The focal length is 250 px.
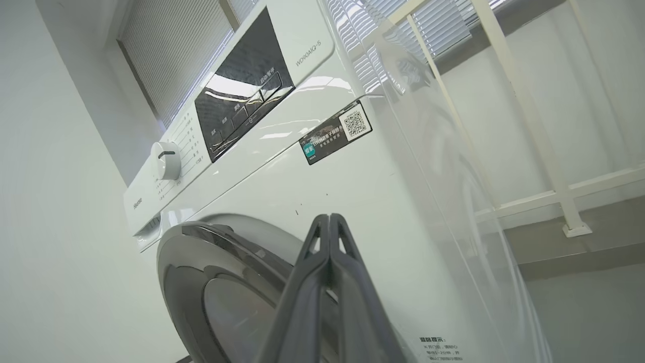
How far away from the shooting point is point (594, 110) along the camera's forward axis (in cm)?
68.9

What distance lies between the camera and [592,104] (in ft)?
2.253
